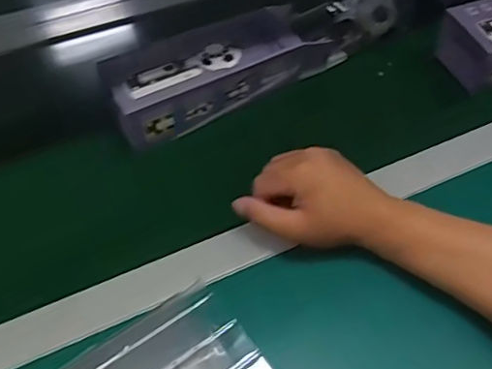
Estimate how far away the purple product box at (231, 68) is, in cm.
57.4
